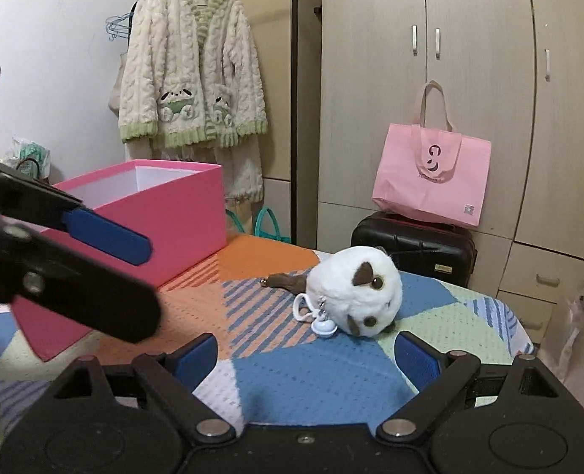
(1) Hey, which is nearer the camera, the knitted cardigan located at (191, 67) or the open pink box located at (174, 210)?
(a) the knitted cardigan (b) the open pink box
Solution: (b) the open pink box
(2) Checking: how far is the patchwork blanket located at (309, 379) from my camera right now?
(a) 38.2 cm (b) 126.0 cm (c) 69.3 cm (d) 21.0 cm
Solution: (d) 21.0 cm
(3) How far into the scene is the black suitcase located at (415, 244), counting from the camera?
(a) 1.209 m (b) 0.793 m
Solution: (b) 0.793 m
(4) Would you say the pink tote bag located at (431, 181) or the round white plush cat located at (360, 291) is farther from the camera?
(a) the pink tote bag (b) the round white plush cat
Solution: (a) the pink tote bag
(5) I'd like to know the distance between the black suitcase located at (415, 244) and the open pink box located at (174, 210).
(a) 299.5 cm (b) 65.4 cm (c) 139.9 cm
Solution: (b) 65.4 cm
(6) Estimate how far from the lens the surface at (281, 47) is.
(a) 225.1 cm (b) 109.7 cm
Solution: (b) 109.7 cm
